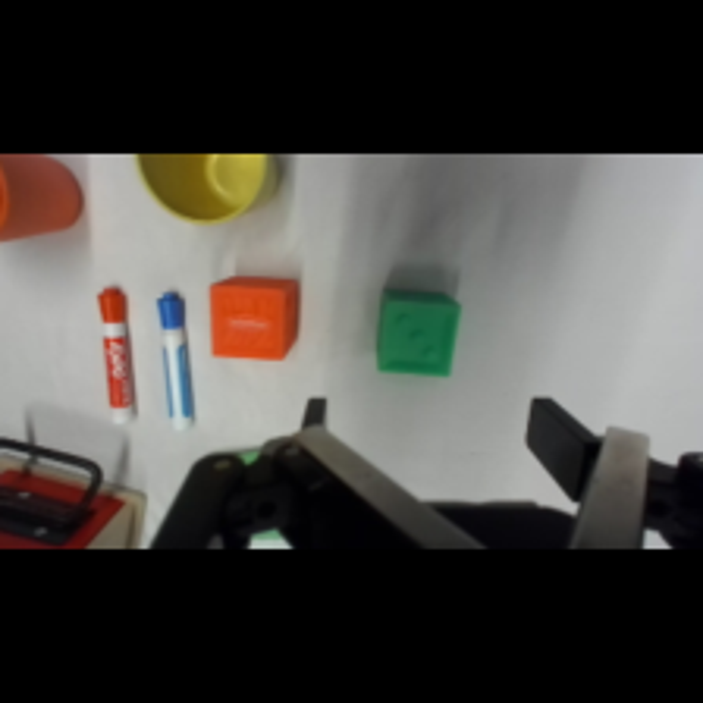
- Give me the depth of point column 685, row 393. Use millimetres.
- 333 mm.
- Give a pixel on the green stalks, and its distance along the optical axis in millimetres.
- No green stalks visible.
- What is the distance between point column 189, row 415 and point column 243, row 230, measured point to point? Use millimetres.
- 174 mm.
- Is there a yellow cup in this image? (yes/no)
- Yes.
